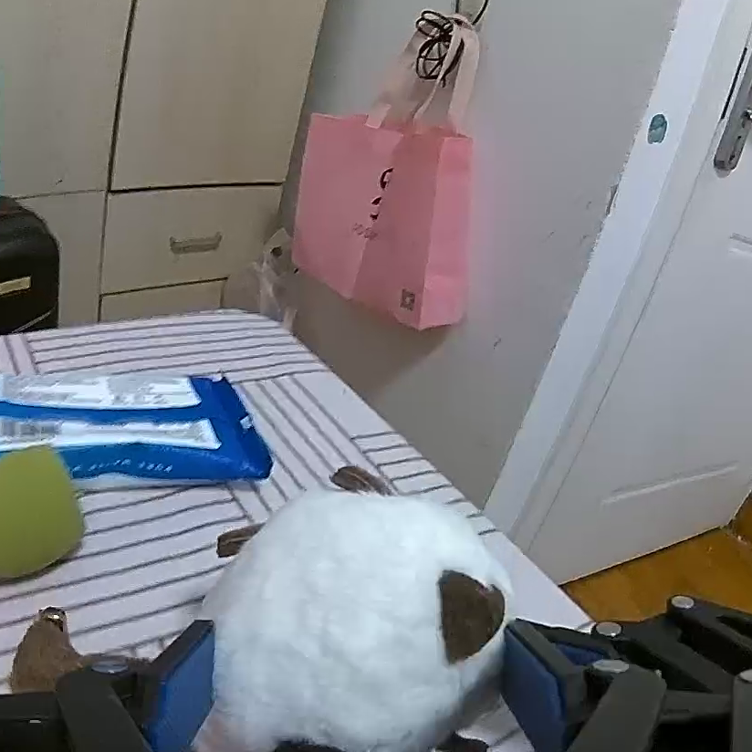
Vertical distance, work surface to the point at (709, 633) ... 2.9 inches
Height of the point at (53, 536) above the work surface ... 0.7 inches
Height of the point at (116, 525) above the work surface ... 0.0 inches
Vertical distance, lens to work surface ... 7.1 inches
